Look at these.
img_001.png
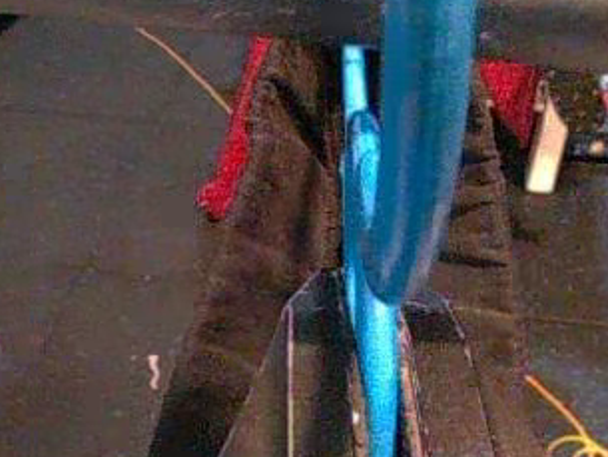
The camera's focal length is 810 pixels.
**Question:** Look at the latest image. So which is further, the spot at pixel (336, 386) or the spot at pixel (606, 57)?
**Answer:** The spot at pixel (606, 57)

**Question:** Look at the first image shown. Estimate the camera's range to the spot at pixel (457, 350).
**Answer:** ~8.2 centimetres

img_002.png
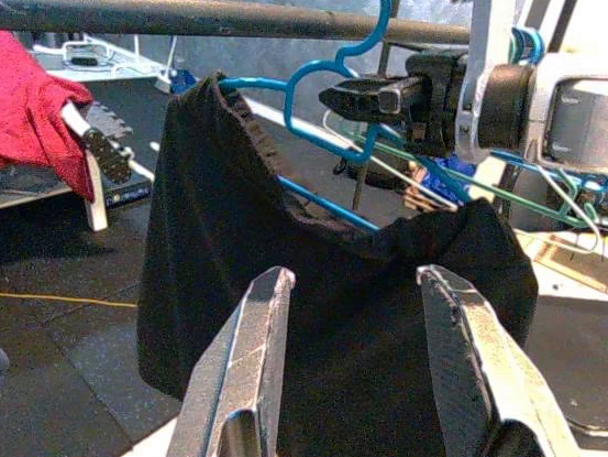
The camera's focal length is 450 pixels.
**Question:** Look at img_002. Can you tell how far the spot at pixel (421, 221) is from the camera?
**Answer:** ~28.1 centimetres

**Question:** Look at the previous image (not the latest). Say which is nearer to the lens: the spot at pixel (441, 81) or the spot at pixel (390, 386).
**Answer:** The spot at pixel (441, 81)

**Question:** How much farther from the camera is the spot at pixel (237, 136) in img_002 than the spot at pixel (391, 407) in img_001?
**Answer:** 23.5 centimetres

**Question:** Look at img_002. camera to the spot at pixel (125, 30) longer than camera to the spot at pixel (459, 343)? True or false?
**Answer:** True

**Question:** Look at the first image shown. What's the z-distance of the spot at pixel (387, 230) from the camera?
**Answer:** ~6.3 centimetres

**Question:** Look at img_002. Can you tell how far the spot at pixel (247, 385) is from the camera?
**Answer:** ~7.0 centimetres

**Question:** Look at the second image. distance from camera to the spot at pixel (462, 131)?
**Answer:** ~25.3 centimetres

